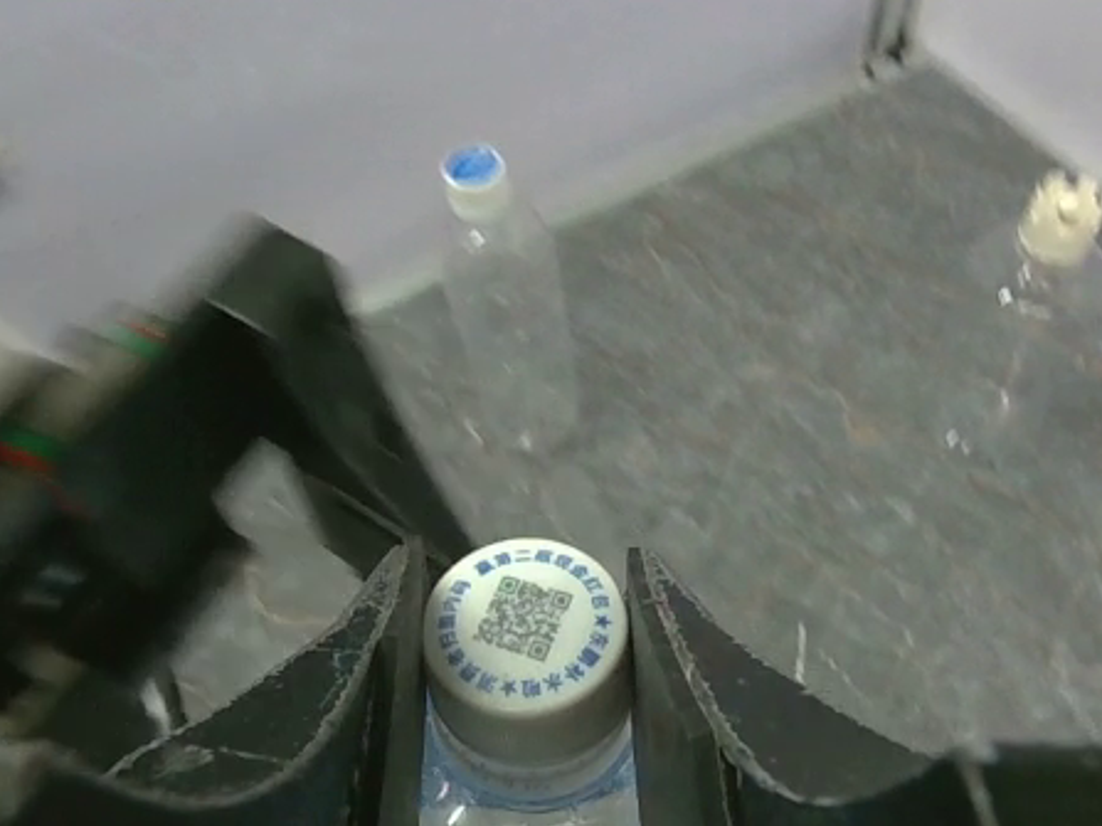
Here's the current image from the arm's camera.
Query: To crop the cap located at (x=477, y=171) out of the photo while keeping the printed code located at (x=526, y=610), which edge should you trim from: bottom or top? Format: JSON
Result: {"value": "top"}
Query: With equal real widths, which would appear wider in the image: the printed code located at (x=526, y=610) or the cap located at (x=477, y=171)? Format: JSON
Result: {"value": "the printed code"}
